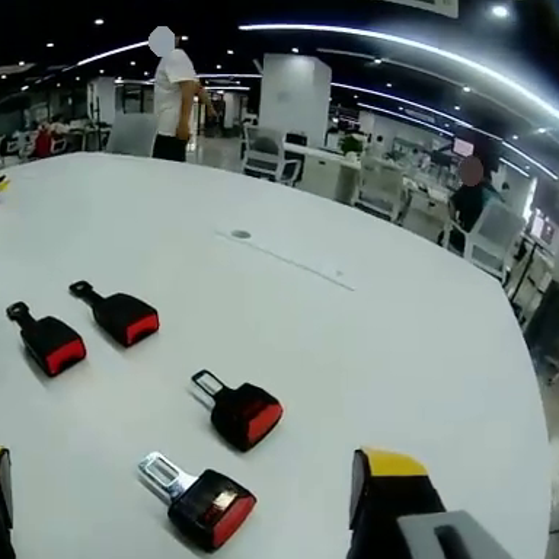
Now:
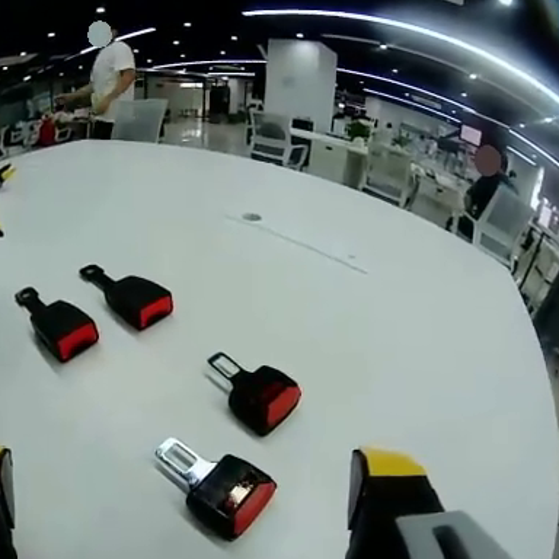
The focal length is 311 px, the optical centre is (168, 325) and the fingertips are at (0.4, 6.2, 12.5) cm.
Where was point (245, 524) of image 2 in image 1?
[224, 537]
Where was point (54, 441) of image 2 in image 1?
[44, 453]
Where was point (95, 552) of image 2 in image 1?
out of view
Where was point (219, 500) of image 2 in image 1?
[199, 513]
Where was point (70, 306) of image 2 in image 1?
[59, 322]
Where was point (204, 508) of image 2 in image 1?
[185, 521]
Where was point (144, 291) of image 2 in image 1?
[132, 309]
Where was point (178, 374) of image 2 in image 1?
[162, 391]
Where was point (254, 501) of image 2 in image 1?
[233, 515]
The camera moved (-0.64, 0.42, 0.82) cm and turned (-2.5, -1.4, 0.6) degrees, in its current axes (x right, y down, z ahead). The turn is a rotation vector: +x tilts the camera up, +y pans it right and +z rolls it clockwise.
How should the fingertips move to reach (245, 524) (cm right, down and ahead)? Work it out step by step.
Match in image 1: (224, 537)
Lens distortion: too large to triangulate
Depth ≈ 17.1 cm
Right of the camera ≈ 5.1 cm
Down from the camera ≈ 13.3 cm
Offset = (right, down, depth) - fingertips = (5.1, 13.3, 17.1) - (0.4, 6.2, 12.5) = (4.7, 7.1, 4.6) cm
Between the fingers? no
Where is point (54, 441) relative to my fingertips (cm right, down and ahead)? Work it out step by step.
Match in image 1: (44, 453)
Lens distortion: too large to triangulate
Depth ≈ 23.6 cm
Right of the camera ≈ -9.6 cm
Down from the camera ≈ 9.8 cm
Offset = (right, down, depth) - fingertips = (-9.6, 9.8, 23.6) - (0.4, 6.2, 12.5) = (-10.0, 3.6, 11.1) cm
Between the fingers? no
